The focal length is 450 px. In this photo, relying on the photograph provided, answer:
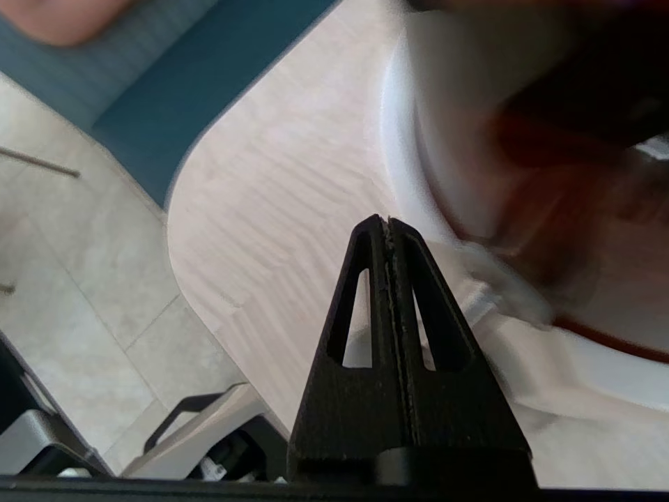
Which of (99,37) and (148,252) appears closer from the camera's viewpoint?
(99,37)

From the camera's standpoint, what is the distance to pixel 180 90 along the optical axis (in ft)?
3.229

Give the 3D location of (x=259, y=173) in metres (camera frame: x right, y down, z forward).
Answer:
(-0.076, -0.078, 0.457)

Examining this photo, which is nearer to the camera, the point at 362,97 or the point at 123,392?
the point at 362,97

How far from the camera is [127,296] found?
4.777ft

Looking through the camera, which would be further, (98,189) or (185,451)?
(98,189)

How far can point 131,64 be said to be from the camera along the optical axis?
3.363 ft

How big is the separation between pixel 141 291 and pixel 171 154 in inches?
26.63

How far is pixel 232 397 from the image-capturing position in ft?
3.156

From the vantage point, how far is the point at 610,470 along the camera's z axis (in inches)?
11.51

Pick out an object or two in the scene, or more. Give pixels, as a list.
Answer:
- blurred tap (501, 296)

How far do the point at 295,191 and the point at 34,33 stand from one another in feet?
2.426

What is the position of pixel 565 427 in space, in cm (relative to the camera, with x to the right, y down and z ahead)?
(16.1, 12.2, 30.9)

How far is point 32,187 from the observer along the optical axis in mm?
1781

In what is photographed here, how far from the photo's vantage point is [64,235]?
1638 mm

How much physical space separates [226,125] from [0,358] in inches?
15.77

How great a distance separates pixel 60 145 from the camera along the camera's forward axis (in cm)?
181.4

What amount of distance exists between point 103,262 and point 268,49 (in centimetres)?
98.9
